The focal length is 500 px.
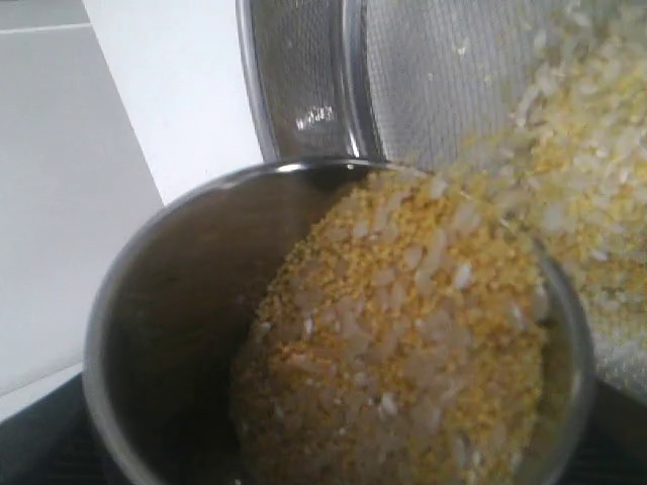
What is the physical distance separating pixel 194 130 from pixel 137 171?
0.597 metres

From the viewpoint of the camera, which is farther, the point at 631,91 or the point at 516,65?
the point at 516,65

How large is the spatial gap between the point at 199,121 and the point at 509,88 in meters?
0.239

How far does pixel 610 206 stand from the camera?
0.440 feet

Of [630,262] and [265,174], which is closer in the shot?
[265,174]

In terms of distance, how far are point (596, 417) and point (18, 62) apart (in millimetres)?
980

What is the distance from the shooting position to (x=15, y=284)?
756 millimetres

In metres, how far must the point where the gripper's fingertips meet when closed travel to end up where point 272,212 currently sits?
0.039

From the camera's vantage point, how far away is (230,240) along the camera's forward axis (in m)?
0.104

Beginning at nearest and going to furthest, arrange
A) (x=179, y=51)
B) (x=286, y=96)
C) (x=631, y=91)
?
(x=631, y=91) → (x=286, y=96) → (x=179, y=51)

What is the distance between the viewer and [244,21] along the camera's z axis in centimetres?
15.8

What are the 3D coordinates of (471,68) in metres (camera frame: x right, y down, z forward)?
(0.047, -0.048, 0.157)

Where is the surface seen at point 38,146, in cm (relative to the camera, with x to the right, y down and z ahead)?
(-46.2, -12.1, 82.2)

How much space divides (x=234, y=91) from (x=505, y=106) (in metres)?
0.178

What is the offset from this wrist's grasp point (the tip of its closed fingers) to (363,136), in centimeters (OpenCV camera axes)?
(1.5, -6.4, 7.3)

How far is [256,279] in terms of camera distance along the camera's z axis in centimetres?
10.9

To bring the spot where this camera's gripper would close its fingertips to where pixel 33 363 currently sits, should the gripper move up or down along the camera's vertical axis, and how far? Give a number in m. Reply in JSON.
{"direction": "down", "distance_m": 0.180}

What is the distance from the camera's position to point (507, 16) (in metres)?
0.144

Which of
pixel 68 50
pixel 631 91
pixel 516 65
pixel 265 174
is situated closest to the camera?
pixel 265 174

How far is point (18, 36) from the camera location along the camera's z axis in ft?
2.765

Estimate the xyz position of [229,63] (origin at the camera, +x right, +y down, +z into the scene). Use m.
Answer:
(-0.052, -0.089, 0.284)

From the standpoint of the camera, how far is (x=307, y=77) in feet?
0.589

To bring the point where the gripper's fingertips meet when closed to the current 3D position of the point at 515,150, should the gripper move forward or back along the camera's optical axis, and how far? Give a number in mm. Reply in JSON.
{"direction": "forward", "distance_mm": 33}

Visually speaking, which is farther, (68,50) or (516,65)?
(68,50)

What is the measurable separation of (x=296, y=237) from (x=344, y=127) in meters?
0.093

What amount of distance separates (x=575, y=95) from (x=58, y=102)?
2.950ft

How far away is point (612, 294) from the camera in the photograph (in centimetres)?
13.9
